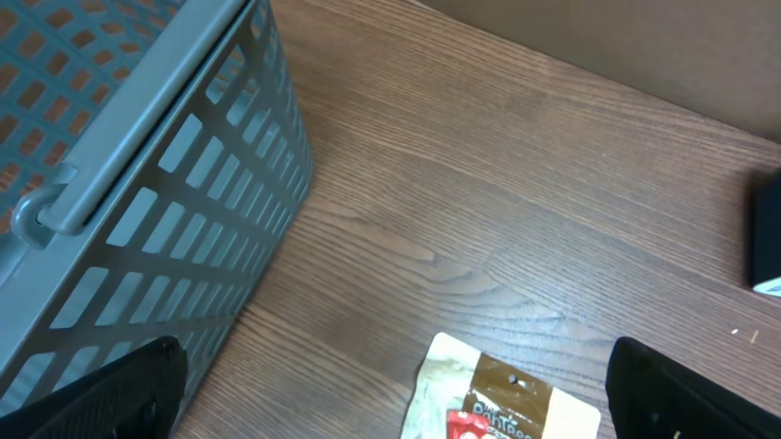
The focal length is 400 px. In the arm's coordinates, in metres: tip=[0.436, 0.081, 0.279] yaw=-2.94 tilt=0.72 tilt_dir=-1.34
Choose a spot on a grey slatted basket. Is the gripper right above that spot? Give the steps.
Grey slatted basket: pixel (150, 224)
Where the gripper would land: (397, 337)
Gap right in the picture ~ -0.108 m
Gap up in the picture ~ 0.051 m
Picture right, in the arm's axes = (cos(yaw), sin(yaw)) = (cos(-2.94), sin(-2.94)) = (-0.980, -0.200)
Picture up, in the arm's axes = (-sin(yaw), cos(yaw)) = (0.200, -0.980)
Move = gap right * picture right + gap up * picture up = -0.108 * (-0.980, -0.200) + 0.051 * (0.200, -0.980) = (0.116, -0.028) m
Target = tip + move = (0.436, 0.081) + (0.116, -0.028) = (0.552, 0.053) m
Length of the move = sqrt(0.116**2 + (-0.028)**2) = 0.119 m
Lined up (within 0.02 m)? 0.119 >= 0.02, so no
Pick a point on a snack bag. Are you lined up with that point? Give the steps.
Snack bag: pixel (472, 384)
Where the gripper would land: (397, 337)
Gap right in the picture ~ 0.067 m
Gap up in the picture ~ -0.039 m
Picture right, in the arm's axes = (cos(yaw), sin(yaw)) = (cos(-2.94), sin(-2.94)) = (-0.980, -0.200)
Picture up, in the arm's axes = (-sin(yaw), cos(yaw)) = (0.200, -0.980)
Move = gap right * picture right + gap up * picture up = 0.067 * (-0.980, -0.200) + (-0.039) * (0.200, -0.980) = (-0.073, 0.025) m
Target = tip + move = (0.436, 0.081) + (-0.073, 0.025) = (0.363, 0.106) m
Length of the move = sqrt((-0.073)**2 + 0.025**2) = 0.077 m
Lined up (within 0.02 m)? 0.077 >= 0.02, so no
